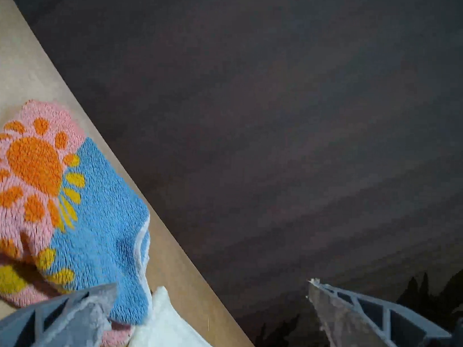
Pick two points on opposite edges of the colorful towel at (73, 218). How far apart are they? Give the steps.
Physical span: about 14.0 cm
Edge pixels: (12, 305), (111, 165)
Span in the image = sqrt((111 - 12)^2 + (305 - 165)^2) = 171 px
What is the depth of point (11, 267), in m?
0.167
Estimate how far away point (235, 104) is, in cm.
85.1
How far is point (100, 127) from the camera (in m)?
0.897
